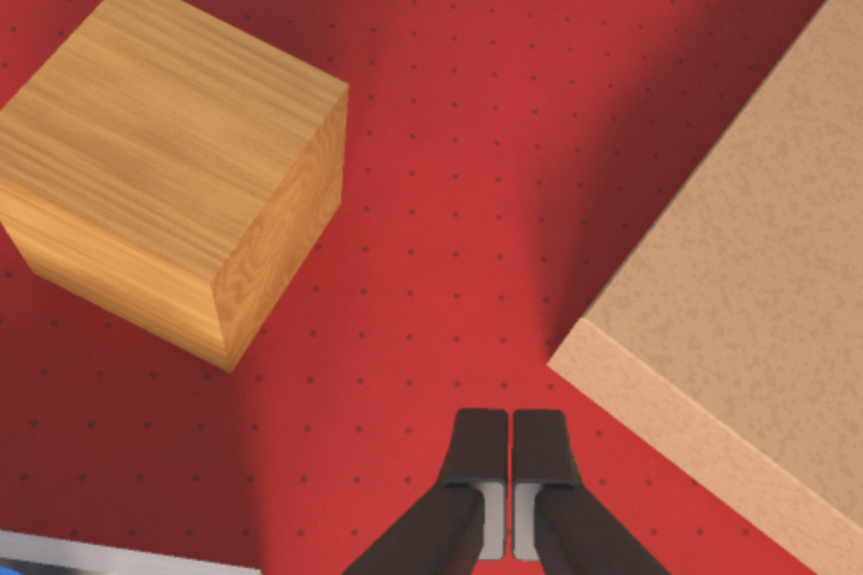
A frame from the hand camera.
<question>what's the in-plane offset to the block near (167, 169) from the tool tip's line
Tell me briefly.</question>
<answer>Approximately 3.1 in left and 1.8 in up.</answer>
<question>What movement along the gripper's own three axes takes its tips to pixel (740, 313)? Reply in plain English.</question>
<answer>2.5 in right, 0.2 in up and 3.6 in forward from the fingertips.</answer>
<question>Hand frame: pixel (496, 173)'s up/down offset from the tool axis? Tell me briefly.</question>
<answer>About 1.6 in up.</answer>
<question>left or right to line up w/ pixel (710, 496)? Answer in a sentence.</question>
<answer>For pixel (710, 496), it's right.</answer>
